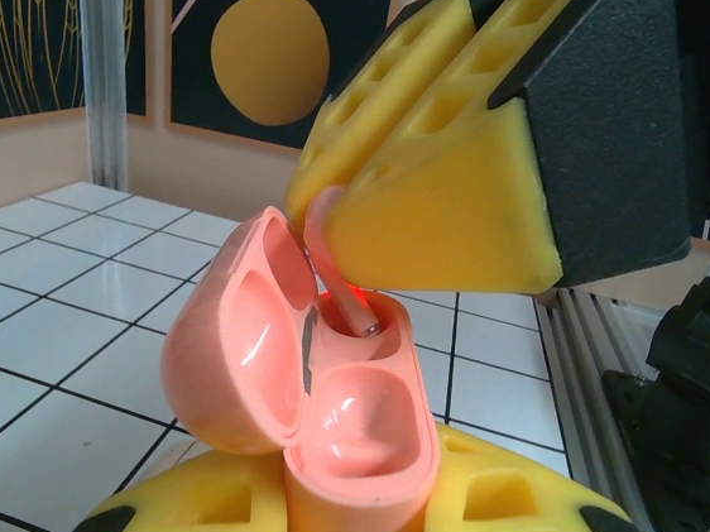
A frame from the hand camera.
the stem at 344,296 z distance from camera: 9.7 cm.
the surface at 507,91 depth (from camera): 7.4 cm.
the pink case at 360,439 range from camera: 7.4 cm.
the surface at 139,157 distance from lens: 80.2 cm.
depth reading for the surface at 513,402: 46.2 cm.
range to the surface at 257,468: 7.0 cm.
